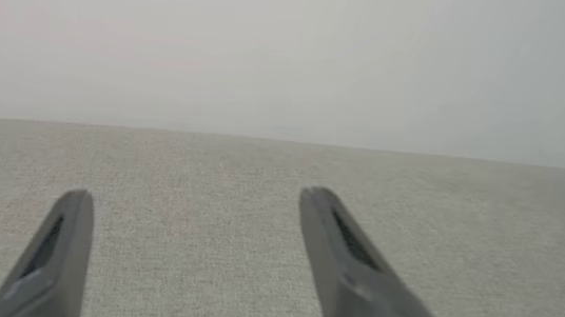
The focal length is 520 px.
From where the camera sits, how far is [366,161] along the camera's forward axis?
0.525 meters

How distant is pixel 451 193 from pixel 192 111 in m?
0.366

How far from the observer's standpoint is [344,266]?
86 millimetres

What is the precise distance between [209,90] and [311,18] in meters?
0.165

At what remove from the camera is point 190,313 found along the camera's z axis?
30.5cm

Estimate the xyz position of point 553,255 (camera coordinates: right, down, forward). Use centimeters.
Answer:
(19.7, 7.0, 42.2)

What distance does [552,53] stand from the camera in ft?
2.527

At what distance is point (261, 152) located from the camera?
51.4 centimetres

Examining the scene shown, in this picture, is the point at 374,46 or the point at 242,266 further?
the point at 374,46

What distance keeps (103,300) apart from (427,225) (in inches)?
9.88

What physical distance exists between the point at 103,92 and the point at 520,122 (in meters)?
0.599

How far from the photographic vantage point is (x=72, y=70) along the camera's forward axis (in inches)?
25.82

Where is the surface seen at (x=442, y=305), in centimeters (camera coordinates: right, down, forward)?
(9.7, 9.0, 34.8)

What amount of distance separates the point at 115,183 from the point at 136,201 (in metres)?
0.033

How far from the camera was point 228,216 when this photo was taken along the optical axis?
1.296 ft

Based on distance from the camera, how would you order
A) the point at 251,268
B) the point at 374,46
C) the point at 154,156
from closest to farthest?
1. the point at 251,268
2. the point at 154,156
3. the point at 374,46

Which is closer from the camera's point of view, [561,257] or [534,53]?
[561,257]

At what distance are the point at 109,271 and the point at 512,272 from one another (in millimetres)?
274

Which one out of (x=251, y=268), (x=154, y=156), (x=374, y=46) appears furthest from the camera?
(x=374, y=46)

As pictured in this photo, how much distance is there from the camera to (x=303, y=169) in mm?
488

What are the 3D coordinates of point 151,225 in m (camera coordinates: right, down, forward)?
(-0.094, 0.048, 0.369)

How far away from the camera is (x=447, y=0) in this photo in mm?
704

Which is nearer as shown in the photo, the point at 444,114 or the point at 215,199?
the point at 215,199
